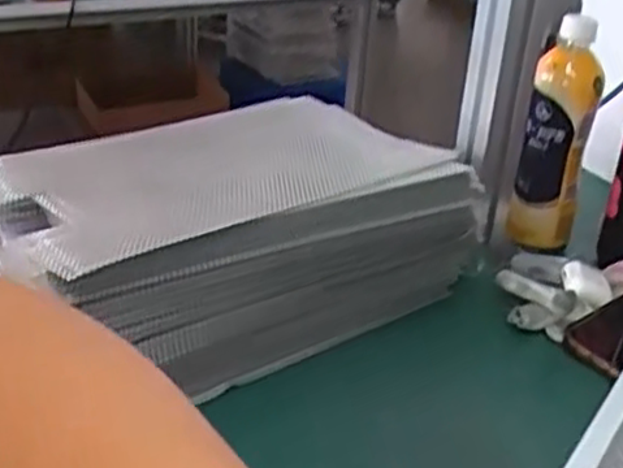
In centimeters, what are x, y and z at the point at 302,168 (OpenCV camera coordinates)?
(-0.8, -5.8, 75.6)

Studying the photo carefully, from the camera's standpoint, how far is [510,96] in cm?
73.2

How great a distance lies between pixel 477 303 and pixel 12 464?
22.72 inches

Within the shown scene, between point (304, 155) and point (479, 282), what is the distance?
0.194 m

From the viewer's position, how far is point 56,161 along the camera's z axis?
71.0 cm

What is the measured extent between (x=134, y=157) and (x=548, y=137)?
388mm

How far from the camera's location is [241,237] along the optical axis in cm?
58.1

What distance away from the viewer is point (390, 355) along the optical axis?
743 mm

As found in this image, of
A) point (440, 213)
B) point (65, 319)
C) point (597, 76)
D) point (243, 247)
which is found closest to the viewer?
point (65, 319)

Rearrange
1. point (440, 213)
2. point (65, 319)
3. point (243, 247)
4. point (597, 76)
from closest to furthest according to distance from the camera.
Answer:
1. point (65, 319)
2. point (243, 247)
3. point (440, 213)
4. point (597, 76)

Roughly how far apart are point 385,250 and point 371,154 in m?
0.151

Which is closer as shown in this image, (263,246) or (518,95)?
(263,246)

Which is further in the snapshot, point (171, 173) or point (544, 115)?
point (544, 115)

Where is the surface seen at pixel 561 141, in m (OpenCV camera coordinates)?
(0.235, -0.088, 0.813)

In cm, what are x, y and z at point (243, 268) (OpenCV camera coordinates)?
(-4.7, 2.4, 59.4)

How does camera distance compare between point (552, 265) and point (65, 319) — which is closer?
point (65, 319)

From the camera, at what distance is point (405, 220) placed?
668 mm

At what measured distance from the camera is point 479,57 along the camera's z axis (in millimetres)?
726

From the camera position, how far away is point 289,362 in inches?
25.90

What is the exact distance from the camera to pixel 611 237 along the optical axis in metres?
0.815

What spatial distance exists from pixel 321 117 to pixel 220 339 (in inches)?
10.86

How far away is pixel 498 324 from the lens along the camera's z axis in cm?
73.7

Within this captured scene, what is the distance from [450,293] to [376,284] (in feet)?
0.404
